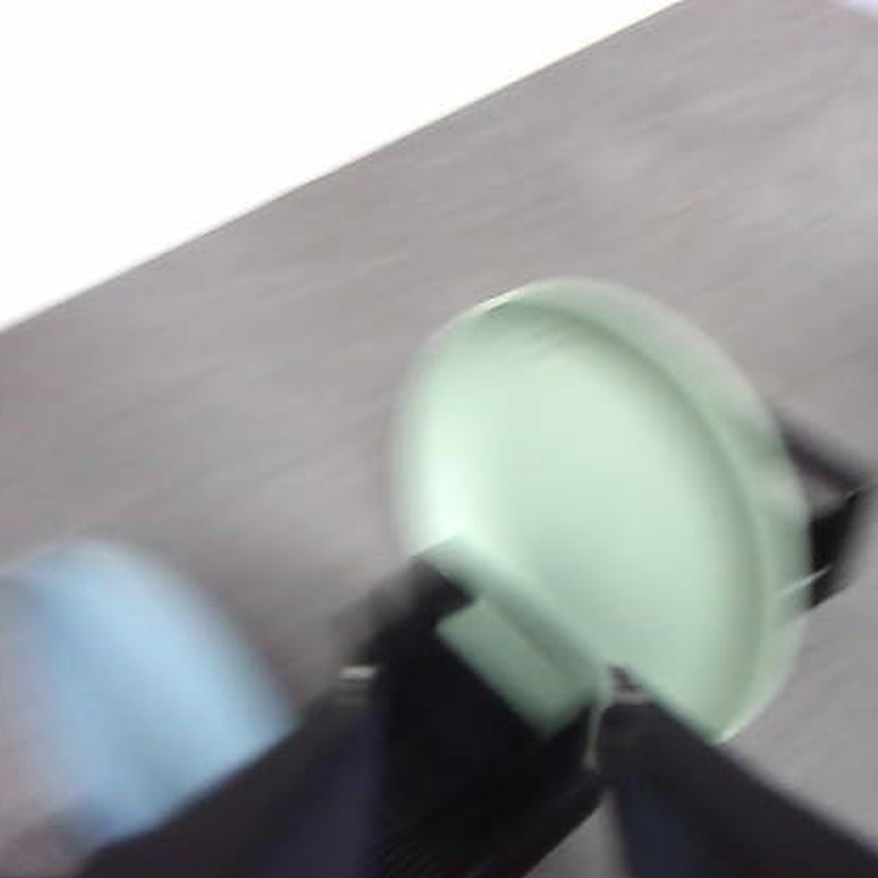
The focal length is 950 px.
Is a green plate in the frame? True or false?
True
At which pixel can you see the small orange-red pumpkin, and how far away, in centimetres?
Not visible
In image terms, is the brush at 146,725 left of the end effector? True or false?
Brush not found
